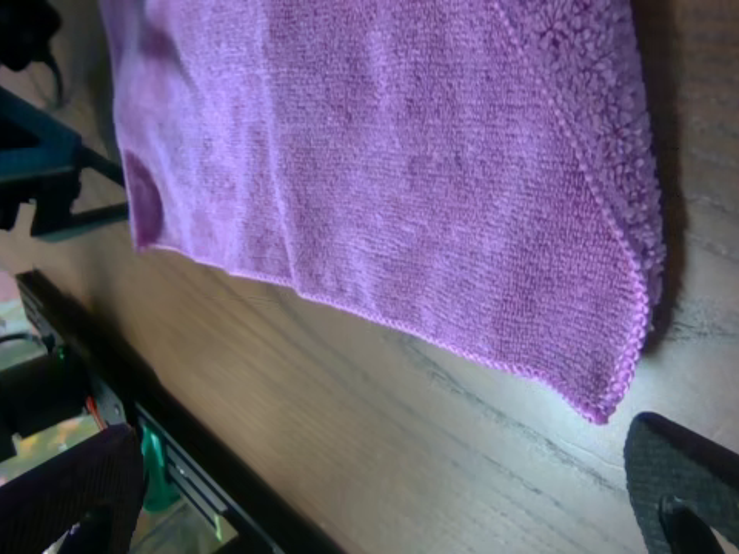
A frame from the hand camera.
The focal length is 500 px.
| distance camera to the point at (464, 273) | 15.4 cm |
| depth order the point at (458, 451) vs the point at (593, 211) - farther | the point at (458, 451) |
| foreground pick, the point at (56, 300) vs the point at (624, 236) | the point at (624, 236) |
